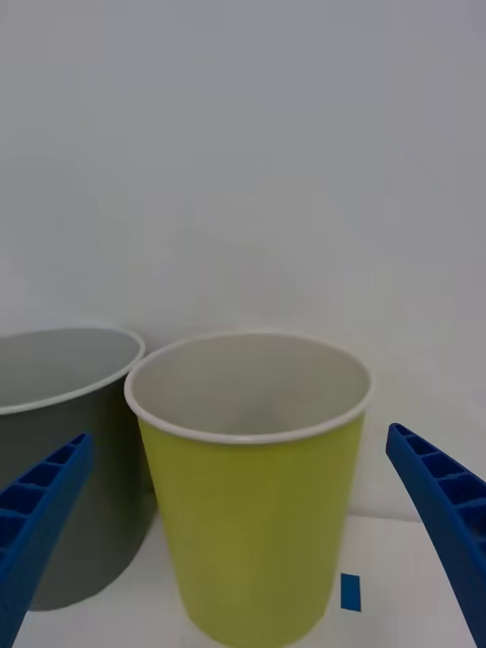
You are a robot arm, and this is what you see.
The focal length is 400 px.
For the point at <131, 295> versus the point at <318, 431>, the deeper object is the point at <131, 295>.
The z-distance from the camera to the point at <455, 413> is 427 mm.
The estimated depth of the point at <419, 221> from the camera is 377 mm.
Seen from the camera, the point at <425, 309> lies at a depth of 399 mm.
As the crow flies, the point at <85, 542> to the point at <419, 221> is 436 mm.
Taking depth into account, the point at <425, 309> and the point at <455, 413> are 124 mm apart.
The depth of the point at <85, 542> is 366 mm.
